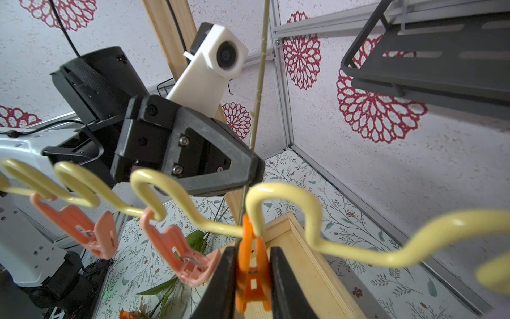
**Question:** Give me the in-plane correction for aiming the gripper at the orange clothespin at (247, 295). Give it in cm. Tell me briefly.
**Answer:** I'd say 0.3 cm left and 0.2 cm down.

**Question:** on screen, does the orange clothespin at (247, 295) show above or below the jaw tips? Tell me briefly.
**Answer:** The orange clothespin at (247, 295) appears below the jaw tips in the image.

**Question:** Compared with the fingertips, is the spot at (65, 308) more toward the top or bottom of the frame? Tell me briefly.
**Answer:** The spot at (65, 308) is nearer the bottom of the frame than the fingertips.

